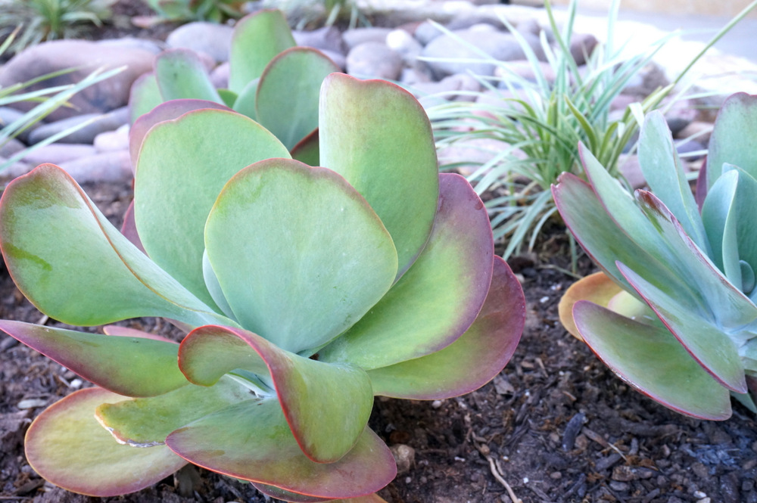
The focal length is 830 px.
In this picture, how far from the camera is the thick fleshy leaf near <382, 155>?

0.535 m

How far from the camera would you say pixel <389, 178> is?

0.539 m

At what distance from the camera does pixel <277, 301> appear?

0.527 m

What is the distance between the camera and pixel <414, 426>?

0.645 m

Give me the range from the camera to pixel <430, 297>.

0.543 m

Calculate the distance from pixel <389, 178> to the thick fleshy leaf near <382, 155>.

0.016 m

